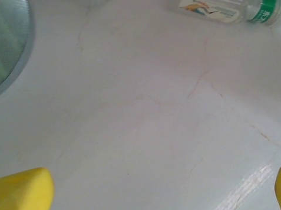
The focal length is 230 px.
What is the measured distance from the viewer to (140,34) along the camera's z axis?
30.6 cm

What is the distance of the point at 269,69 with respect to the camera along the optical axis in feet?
0.987

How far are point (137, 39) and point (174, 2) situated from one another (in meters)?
0.078

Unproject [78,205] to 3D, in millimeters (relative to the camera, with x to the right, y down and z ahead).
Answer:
(-67, 110, 264)

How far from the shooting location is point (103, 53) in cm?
29.9

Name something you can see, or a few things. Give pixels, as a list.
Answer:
- green-capped clear bottle (230, 6)

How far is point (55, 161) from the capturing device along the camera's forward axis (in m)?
0.273

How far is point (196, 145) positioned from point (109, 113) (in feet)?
0.366

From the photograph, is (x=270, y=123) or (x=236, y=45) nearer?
(x=270, y=123)

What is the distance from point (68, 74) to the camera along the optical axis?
0.961ft

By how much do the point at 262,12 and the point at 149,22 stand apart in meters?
0.148

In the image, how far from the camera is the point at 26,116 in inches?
11.11

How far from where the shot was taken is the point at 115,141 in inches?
10.96

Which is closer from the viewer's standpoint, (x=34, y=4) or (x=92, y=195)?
(x=92, y=195)

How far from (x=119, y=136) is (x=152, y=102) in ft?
0.190

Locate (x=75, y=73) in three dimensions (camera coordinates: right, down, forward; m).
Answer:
(-0.080, -0.039, 0.293)

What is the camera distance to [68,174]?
270 millimetres
